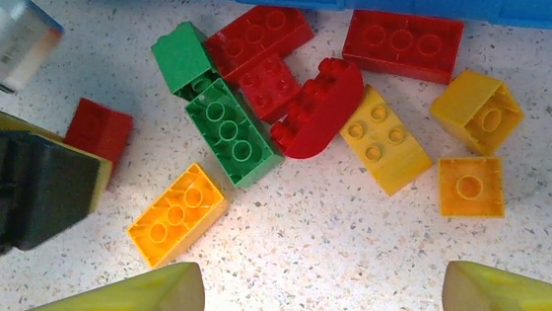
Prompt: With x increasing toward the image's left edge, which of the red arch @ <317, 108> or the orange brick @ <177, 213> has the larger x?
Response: The orange brick

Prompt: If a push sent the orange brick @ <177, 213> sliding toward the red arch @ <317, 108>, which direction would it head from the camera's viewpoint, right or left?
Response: Right

